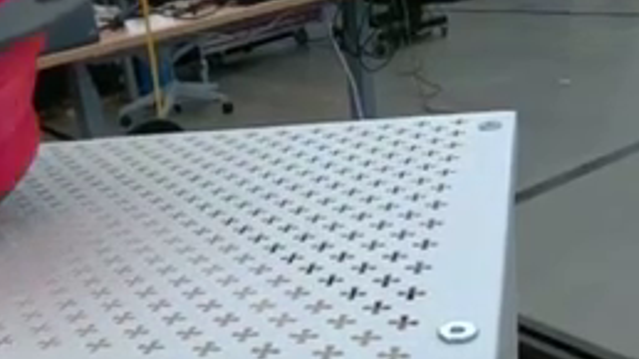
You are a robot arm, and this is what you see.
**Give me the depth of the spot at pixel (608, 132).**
roughly 3.38 meters

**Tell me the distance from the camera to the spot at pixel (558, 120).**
roughly 3.61 meters

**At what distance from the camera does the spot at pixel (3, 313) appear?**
roughly 0.24 meters

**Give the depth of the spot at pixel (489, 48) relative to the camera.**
roughly 4.97 meters

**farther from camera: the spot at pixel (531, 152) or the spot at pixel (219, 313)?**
the spot at pixel (531, 152)

